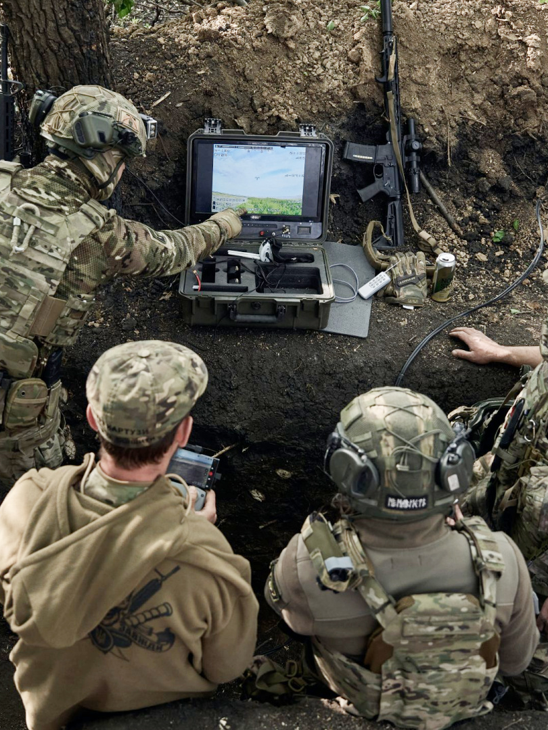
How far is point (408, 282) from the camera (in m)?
5.129
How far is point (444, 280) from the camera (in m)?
5.055
